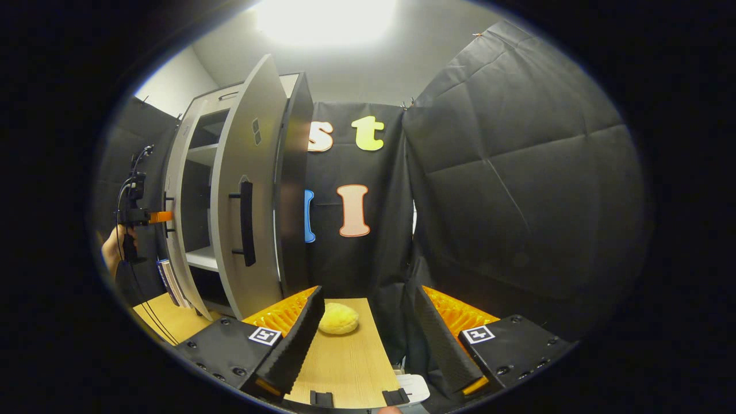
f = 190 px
whats closer to the camera pixel x=264, y=119 or pixel x=228, y=236
Return JSON. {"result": "pixel x=228, y=236"}
How far back from the lens is pixel x=411, y=228 in centimetres? Return JSON. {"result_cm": 38.1}
Assess if pixel x=257, y=213 is at a larger distance from the camera than pixel x=326, y=77. Return JSON. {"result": false}
